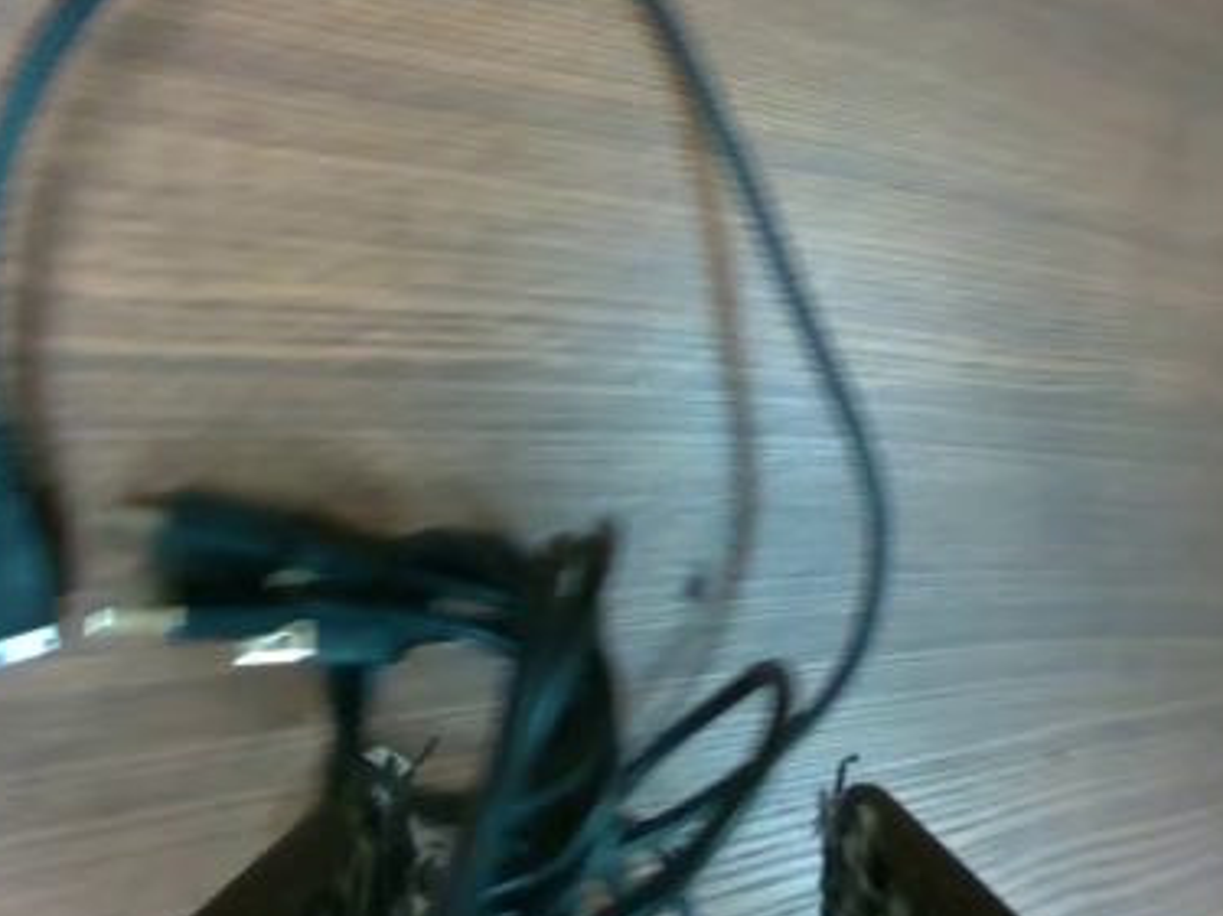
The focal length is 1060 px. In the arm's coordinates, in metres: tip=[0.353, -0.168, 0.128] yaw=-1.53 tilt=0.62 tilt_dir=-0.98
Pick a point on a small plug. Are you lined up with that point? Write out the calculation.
Small plug: at (4, 532)
Spot straight below the gripper: (282, 540)
Gap right in the picture ≈ -0.047 m
Gap up in the picture ≈ 0.007 m
Picture right, in the arm's axes = (cos(yaw), sin(yaw)) = (cos(-1.53), sin(-1.53)) = (0.041, -0.999)
Picture up, in the arm's axes = (-sin(yaw), cos(yaw)) = (0.999, 0.041)
Move = gap right × picture right + gap up × picture up = -0.047 × (0.041, -0.999) + 0.007 × (0.999, 0.041) = (0.005, 0.047) m
Goal = tip + move = (0.353, -0.168) + (0.005, 0.047) = (0.358, -0.121) m
Distance to move = √(0.005² + 0.047²) = 0.047 m
Lined up (within 0.02 m)? 0.047 ≥ 0.02, so no
